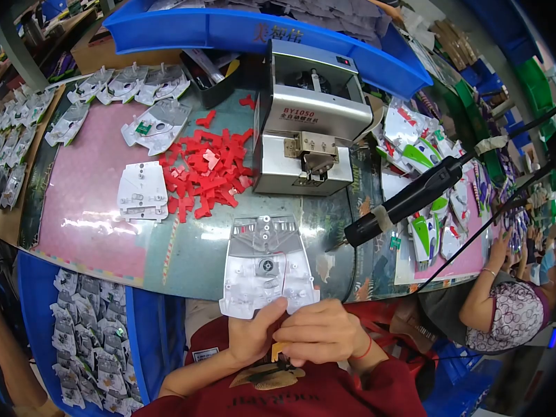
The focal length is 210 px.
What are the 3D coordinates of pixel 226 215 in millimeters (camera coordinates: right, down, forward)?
(-73, 10, 302)

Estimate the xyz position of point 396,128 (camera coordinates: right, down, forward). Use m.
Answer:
(0.227, -0.154, 0.343)

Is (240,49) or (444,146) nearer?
(240,49)

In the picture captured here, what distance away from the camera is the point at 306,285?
22.2 cm

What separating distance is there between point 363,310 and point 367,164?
0.835 m

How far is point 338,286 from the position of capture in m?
0.317

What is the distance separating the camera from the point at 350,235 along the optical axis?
0.292 meters

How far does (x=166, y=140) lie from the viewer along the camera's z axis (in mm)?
292

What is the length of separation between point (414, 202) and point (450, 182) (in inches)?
2.45

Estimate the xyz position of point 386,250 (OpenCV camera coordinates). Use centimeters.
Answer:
(20.2, 7.6, 35.5)

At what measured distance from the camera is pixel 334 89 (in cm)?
27.3

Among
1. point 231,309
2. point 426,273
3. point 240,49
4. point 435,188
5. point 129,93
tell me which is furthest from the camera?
point 426,273

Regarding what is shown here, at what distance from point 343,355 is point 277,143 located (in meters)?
0.242

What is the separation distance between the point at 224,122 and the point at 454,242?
576mm

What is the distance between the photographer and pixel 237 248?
21.6 centimetres

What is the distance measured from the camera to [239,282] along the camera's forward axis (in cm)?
21.6

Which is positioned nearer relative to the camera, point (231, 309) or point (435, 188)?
point (231, 309)

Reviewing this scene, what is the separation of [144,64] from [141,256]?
39.0 cm

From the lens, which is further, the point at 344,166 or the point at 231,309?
the point at 344,166

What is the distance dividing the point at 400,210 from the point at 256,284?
20.6cm

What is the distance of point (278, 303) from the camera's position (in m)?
0.204

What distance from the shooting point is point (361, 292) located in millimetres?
326

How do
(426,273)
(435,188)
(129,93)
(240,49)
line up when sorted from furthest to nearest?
(426,273) > (129,93) > (240,49) > (435,188)
